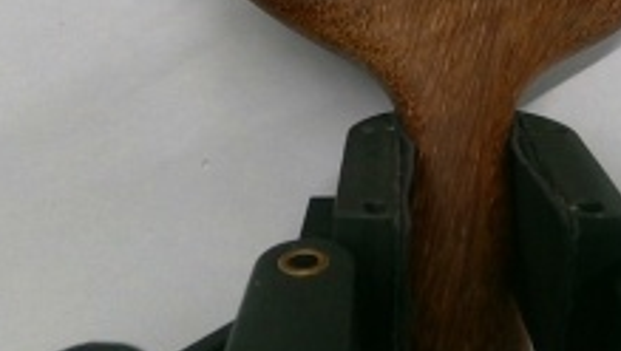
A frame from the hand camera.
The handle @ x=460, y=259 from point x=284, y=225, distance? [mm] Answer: about 40 mm
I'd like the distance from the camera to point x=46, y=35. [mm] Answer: about 123 mm
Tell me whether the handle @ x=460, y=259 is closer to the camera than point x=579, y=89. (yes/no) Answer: yes
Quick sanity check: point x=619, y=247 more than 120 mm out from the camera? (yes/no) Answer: no
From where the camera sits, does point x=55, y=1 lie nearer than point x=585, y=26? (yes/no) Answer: no
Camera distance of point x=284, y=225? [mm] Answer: about 113 mm
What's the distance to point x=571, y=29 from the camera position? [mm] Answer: about 82 mm
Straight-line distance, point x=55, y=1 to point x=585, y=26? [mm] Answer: about 98 mm
